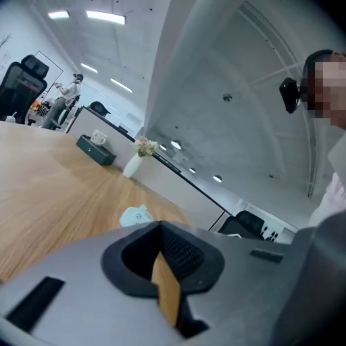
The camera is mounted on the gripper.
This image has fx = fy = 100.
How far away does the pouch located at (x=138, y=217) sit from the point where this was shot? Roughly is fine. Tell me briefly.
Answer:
Somewhere near 27 centimeters.
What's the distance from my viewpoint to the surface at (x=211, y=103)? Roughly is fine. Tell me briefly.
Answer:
Looks like 259 centimeters.
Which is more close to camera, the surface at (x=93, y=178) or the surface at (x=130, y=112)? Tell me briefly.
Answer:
The surface at (x=93, y=178) is nearer.
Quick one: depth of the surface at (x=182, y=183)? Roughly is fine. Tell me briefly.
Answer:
Depth: 91 centimeters.
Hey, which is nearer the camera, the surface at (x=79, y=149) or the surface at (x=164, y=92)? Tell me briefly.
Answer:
The surface at (x=79, y=149) is closer.
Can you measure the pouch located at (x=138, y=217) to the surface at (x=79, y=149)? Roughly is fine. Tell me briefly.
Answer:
Best guess: 56 centimeters.
